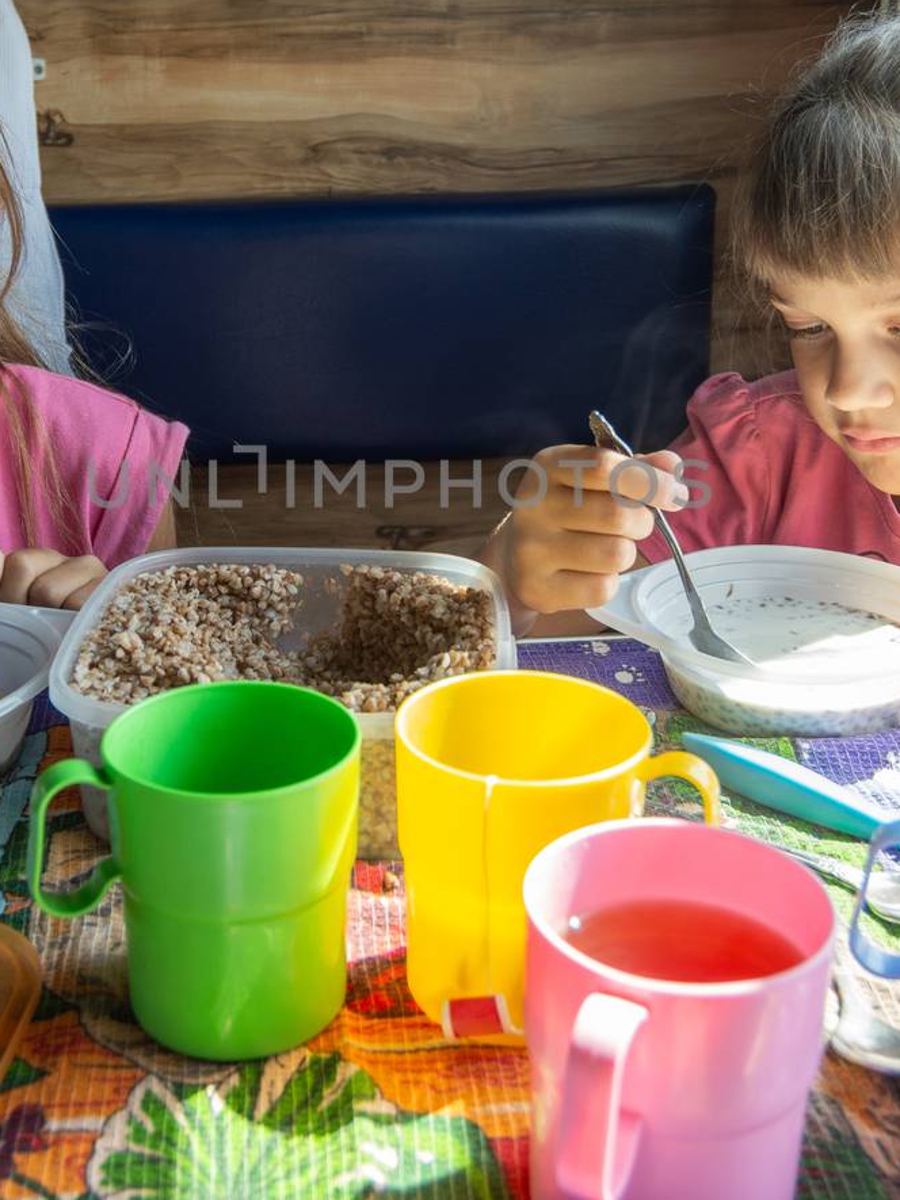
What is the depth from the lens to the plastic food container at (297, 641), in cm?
88.5
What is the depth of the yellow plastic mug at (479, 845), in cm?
61.6
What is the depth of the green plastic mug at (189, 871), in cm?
61.0
